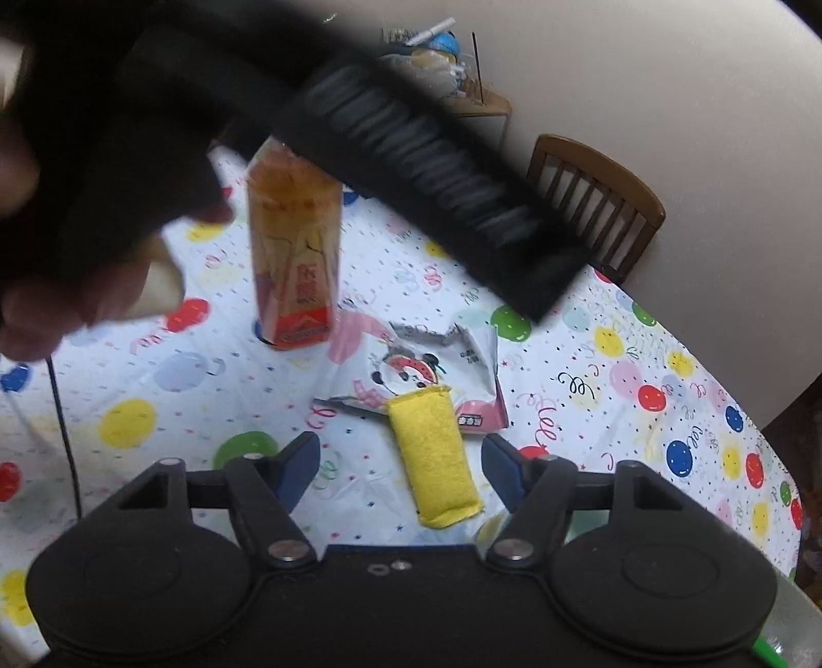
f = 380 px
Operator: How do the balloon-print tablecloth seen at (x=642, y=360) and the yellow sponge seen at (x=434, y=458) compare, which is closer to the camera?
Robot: yellow sponge
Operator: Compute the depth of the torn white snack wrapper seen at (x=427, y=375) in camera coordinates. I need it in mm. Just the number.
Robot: 275
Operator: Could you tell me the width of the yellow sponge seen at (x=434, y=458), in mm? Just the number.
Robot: 40
